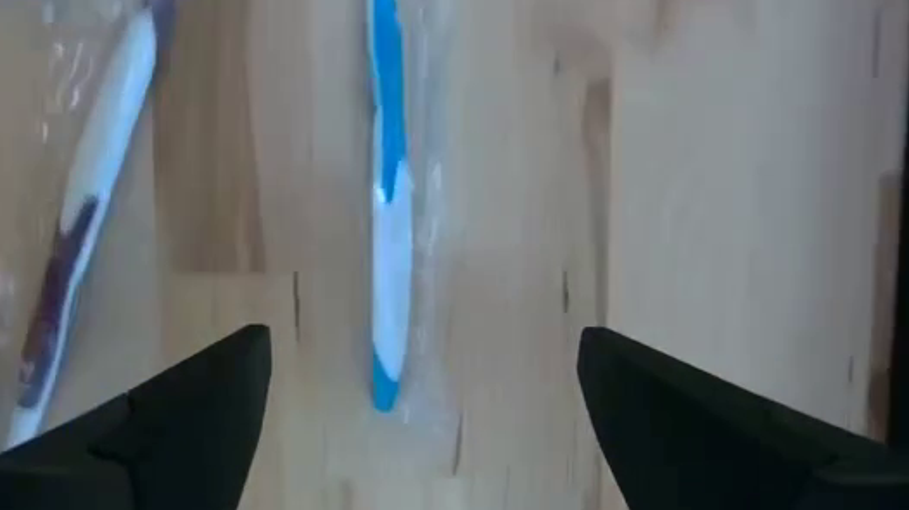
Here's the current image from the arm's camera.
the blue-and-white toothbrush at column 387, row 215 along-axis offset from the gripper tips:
57 mm
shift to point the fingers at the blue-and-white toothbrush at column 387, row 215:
Left: 6 mm, up: 10 mm
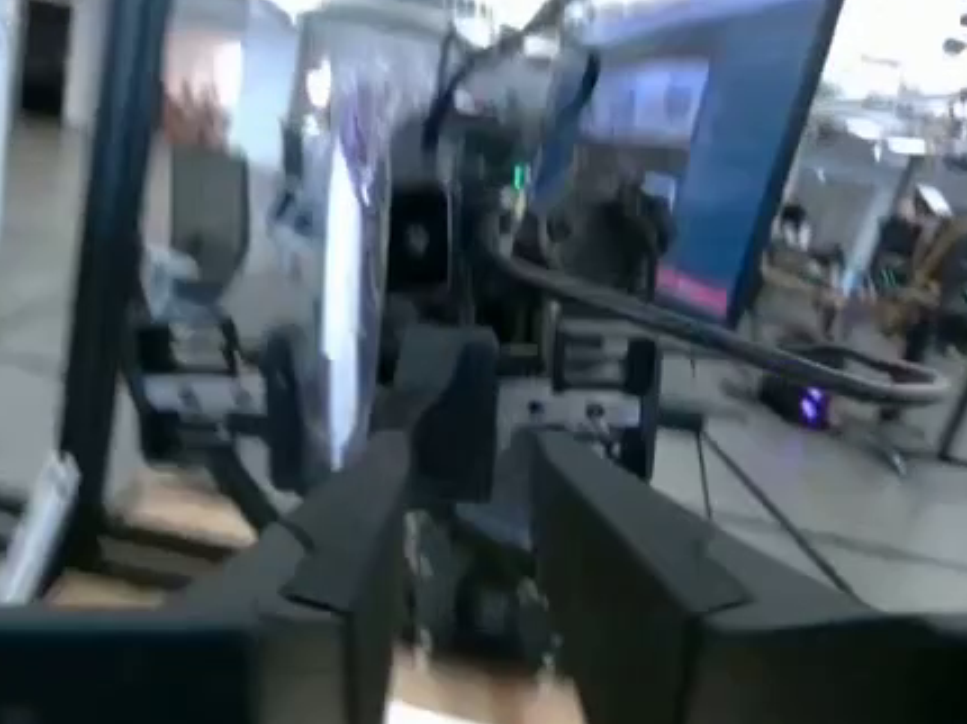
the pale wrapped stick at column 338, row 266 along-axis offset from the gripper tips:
69 mm
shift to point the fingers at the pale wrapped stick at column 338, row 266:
Left: 25 mm, up: 11 mm
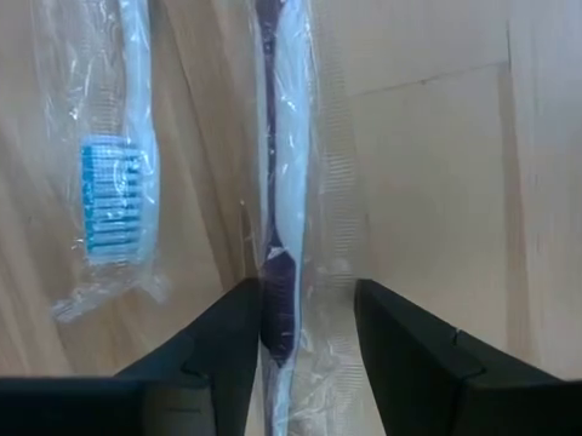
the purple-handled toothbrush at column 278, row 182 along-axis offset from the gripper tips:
9 mm
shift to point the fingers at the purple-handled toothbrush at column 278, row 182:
Left: 10 mm, up: 29 mm
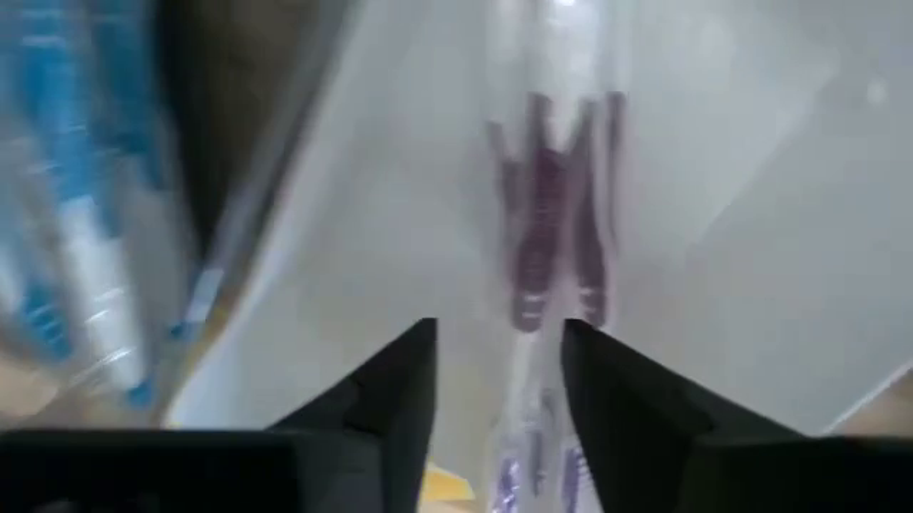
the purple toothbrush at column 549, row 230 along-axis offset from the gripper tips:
15 mm
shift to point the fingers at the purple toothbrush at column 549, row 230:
Right: 12 mm, up: 22 mm
